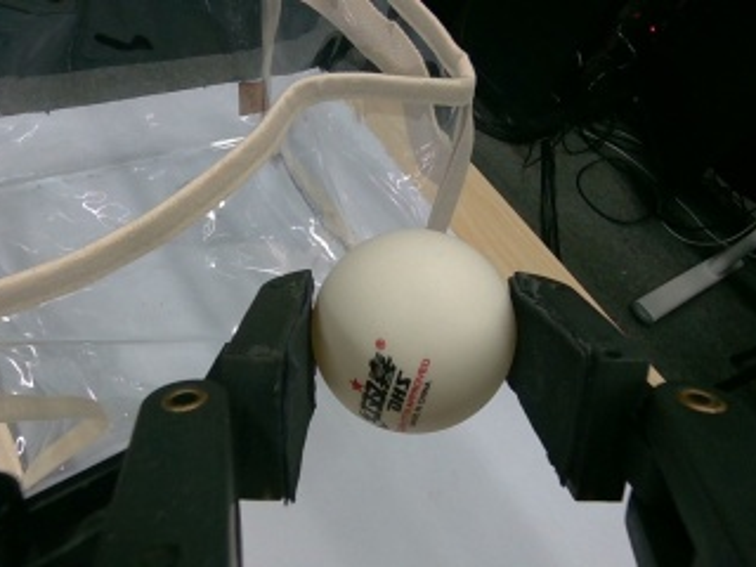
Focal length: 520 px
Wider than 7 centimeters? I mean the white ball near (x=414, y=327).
No
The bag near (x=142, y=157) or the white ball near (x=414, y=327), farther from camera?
The bag is farther.
